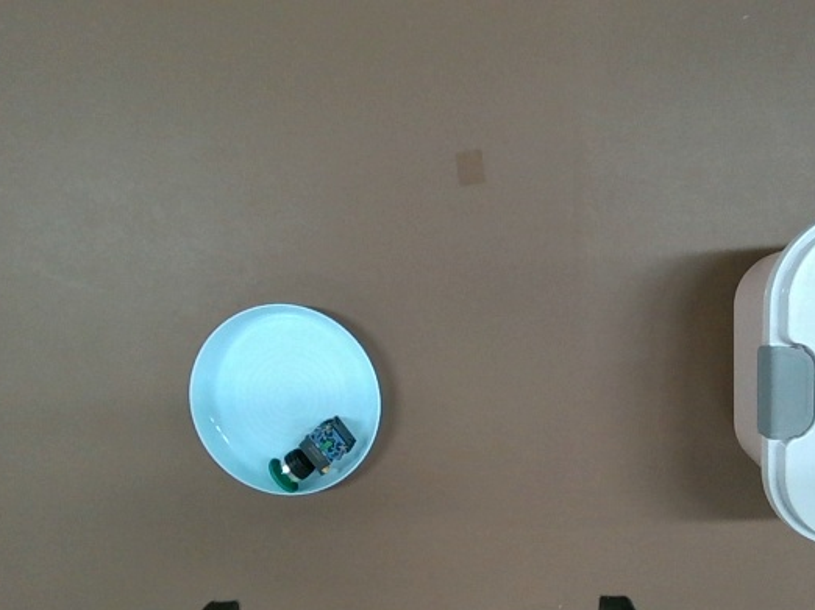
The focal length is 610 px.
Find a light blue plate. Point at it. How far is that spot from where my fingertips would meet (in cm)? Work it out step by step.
Where the fingertips would meet: at (424, 609), depth ≈ 16.4 cm
Light blue plate: at (278, 370), depth ≈ 58.3 cm
Ahead = object depth - fingertip depth = 58.3 - 16.4 = 41.9 cm
Right of the fingertips ≈ -16.7 cm
Down from the fingertips ≈ -7.2 cm
Straight-line distance = √(ahead² + right² + down²) = √(41.9² + (-16.7)² + (-7.2)²) = 45.7 cm
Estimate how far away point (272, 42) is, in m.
0.537
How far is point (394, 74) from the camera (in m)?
0.535
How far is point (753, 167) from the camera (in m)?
0.529
